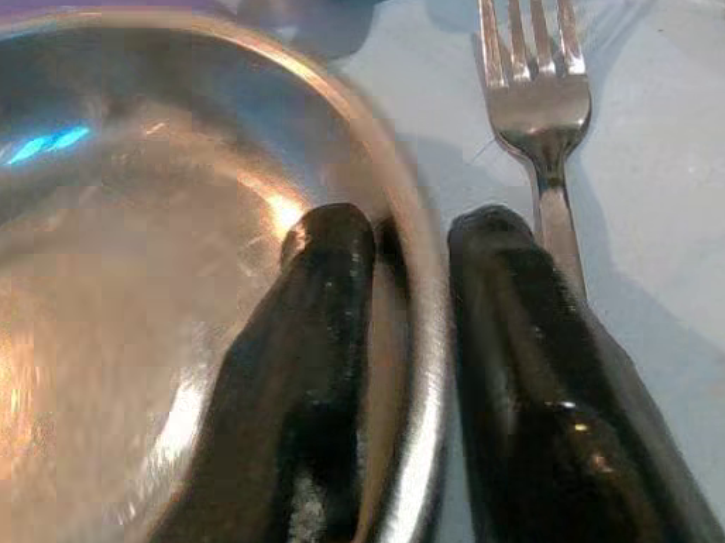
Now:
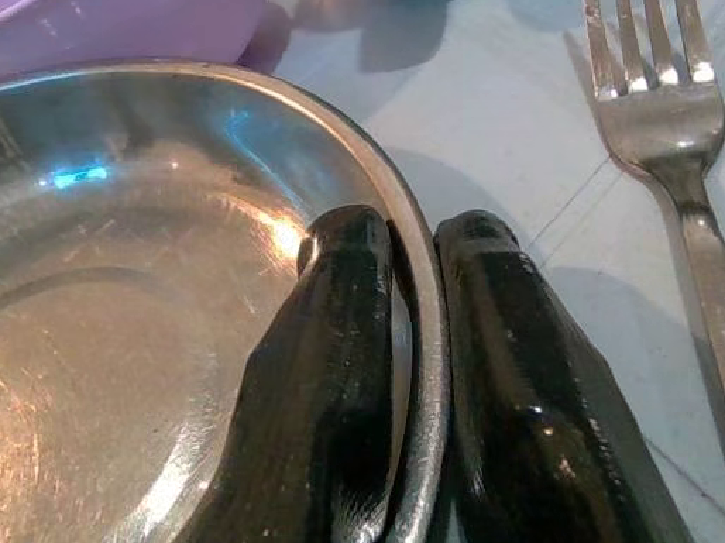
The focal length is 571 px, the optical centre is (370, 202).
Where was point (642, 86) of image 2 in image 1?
[526, 77]
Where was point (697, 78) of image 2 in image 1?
[571, 71]
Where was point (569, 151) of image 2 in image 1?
[462, 134]
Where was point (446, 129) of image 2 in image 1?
hidden
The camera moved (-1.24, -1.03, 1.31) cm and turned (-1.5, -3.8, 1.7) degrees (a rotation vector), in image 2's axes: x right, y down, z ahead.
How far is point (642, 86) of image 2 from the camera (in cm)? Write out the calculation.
In image 1: (526, 77)
Lens distortion: small
With the camera's turn undone = (526, 77) rotated by (1.5, 3.8, -1.7) degrees = (564, 53)
Parallax in x = 564 - 642 = -78 px
Pixels from centre = 564 - 370 = 194 px
Depth = (focal length * move right - pixels from centre * move ahead) / parallax = (571 * (-1.24) - 194 * 1.31) / (-78) = (-708.04 - 254.14) / (-78) = -962.18 / (-78) = 12.3 cm
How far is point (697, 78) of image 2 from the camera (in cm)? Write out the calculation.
In image 1: (571, 71)
Lens distortion: small
With the camera's turn undone = (571, 71) rotated by (1.5, 3.8, -1.7) degrees = (612, 45)
Parallax in x = 612 - 697 = -85 px
Pixels from centre = 612 - 370 = 242 px
Depth = (focal length * move right - pixels from centre * move ahead) / parallax = (571 * (-1.24) - 242 * 1.31) / (-85) = (-708.04 - 317.02) / (-85) = -1025.06 / (-85) = 12.1 cm
